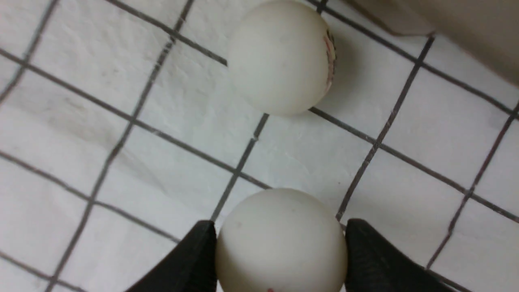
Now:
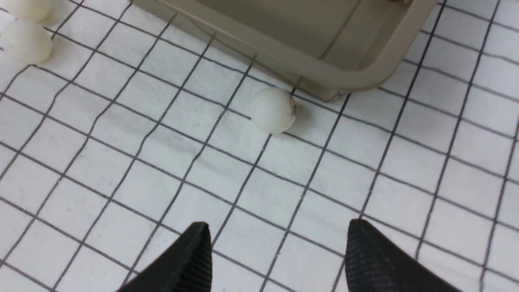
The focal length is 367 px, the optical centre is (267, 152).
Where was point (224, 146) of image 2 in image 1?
[173, 127]
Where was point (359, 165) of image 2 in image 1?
[440, 180]
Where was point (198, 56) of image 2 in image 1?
out of view
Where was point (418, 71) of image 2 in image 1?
out of view
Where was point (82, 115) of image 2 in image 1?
out of view
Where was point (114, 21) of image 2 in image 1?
out of view
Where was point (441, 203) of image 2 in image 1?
out of view
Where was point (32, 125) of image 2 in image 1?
out of view
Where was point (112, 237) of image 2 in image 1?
out of view
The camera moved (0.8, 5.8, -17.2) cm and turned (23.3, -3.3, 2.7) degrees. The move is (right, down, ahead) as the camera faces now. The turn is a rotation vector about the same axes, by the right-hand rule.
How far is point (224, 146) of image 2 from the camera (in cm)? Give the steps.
In image 1: (173, 127)
Lens distortion: small
Corrected for the turn = (173, 127) rotated by (-23.3, 3.3, -2.7) degrees = (193, 285)
Disparity in y = 285 - 146 = 139 px
Pixels from centre = 285 - 152 = 133 px
Depth = (focal length * move down - pixels from centre * move ahead) / disparity = (367 * 5.8 - 133 * (-17.2)) / 139 = (2128.6 - (-2287.6)) / 139 = 4416.2 / 139 = 31.8 cm
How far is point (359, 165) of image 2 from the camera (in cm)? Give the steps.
In image 1: (440, 180)
Lens distortion: small
Corrected for the turn = (440, 180) rotated by (-23.3, 3.3, -2.7) degrees = (495, 337)
Disparity in y = 337 - 165 = 172 px
Pixels from centre = 337 - 152 = 185 px
Depth = (focal length * move down - pixels from centre * move ahead) / disparity = (367 * 5.8 - 185 * (-17.2)) / 172 = (2128.6 - (-3182)) / 172 = 5310.6 / 172 = 30.9 cm
